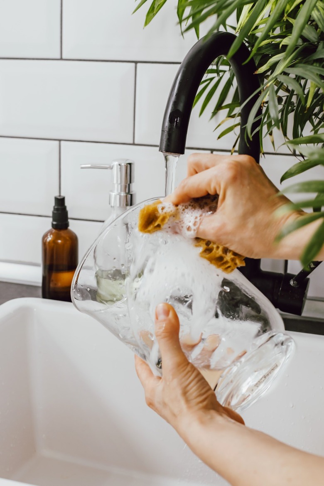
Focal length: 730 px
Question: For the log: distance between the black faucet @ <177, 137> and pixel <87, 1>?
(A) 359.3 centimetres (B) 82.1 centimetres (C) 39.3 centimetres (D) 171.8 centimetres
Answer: C

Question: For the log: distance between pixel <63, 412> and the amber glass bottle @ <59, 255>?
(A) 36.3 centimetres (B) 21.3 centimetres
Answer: B

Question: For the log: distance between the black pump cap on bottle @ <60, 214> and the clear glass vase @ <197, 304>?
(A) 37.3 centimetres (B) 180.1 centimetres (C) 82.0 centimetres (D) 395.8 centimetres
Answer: A

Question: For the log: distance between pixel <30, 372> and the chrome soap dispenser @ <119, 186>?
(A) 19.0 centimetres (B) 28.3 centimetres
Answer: B

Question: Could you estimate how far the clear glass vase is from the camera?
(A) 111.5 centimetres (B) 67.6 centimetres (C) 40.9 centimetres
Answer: B

